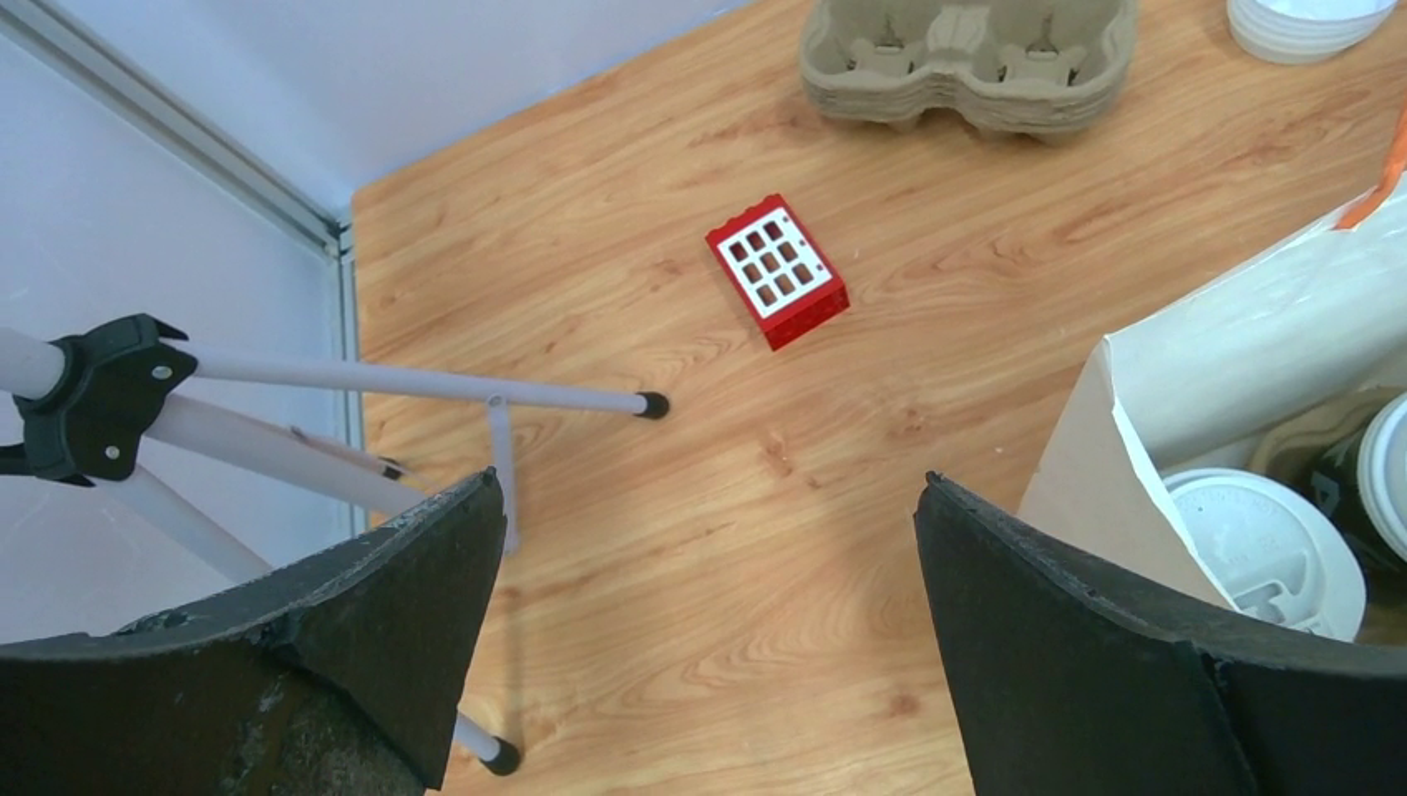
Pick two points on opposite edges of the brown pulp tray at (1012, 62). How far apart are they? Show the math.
Actual size ≈ 20.4 cm
Edge pixels: (802, 71), (1127, 71)
Size in the image = 1127 - 802 = 325 px
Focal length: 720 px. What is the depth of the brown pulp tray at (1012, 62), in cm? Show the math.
Depth = focal length × actual size / size in the image = 720 × 20.4 / 325 = 45.2 cm
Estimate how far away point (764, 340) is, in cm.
51.8
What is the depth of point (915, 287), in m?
0.499
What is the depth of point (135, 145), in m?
0.562
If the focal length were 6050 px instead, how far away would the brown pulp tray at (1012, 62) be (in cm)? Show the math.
Depth = focal length × actual size / size in the image = 6050 × 20.4 / 325 = 379.8 cm
